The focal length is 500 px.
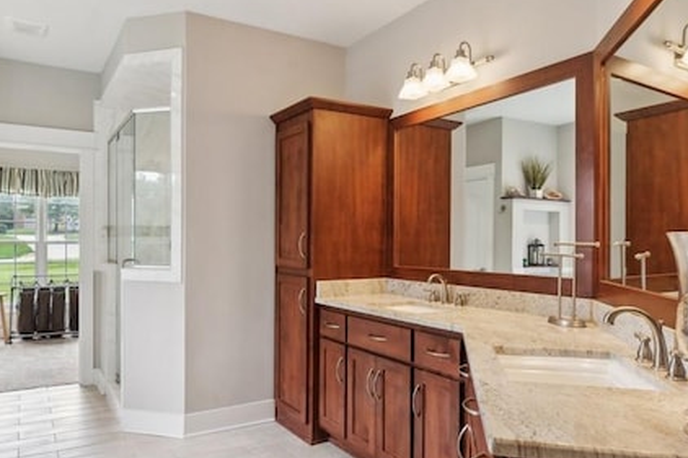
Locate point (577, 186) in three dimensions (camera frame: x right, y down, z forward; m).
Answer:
(1.07, -0.19, 2.36)

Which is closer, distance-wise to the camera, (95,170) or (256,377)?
(256,377)

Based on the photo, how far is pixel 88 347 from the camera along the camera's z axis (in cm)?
435

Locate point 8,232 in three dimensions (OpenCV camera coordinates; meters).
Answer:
(-4.62, 0.05, 6.56)

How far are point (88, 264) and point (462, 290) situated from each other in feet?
10.9

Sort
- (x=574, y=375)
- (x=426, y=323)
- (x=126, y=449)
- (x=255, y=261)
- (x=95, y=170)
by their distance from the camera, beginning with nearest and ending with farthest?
(x=574, y=375)
(x=426, y=323)
(x=126, y=449)
(x=255, y=261)
(x=95, y=170)

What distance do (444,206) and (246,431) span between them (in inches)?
78.4

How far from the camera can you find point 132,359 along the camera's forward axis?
3286 mm

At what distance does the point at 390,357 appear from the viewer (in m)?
2.56

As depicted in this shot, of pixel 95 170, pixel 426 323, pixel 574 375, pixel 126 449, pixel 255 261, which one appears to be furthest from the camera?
pixel 95 170

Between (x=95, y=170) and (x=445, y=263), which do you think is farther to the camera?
(x=95, y=170)

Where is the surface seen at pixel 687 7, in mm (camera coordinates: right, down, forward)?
(1040, -673, 1610)

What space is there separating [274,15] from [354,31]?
63cm

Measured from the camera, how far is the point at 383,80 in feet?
11.9

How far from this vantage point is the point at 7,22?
335cm

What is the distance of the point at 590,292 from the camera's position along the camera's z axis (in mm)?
2292

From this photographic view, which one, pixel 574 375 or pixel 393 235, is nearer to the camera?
pixel 574 375

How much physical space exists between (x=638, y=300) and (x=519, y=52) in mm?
1435

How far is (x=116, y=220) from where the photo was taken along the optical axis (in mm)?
4046

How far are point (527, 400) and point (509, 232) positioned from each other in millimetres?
1566

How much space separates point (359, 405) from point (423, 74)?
2.07 m

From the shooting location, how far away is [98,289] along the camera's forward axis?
170 inches

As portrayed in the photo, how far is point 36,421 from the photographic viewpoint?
11.1 feet
